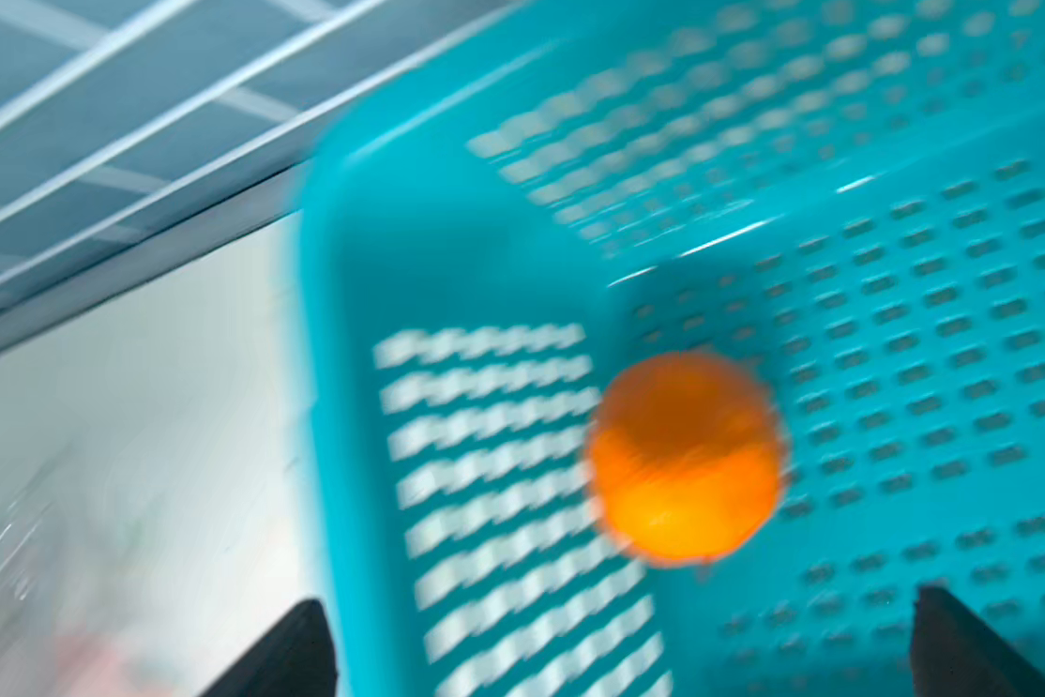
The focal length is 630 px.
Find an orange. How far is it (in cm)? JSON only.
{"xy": [687, 440], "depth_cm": 16.5}
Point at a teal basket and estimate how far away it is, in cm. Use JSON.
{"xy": [1012, 128], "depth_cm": 19.4}
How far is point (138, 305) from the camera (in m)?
0.349
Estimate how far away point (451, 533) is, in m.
0.160
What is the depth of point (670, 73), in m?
0.158
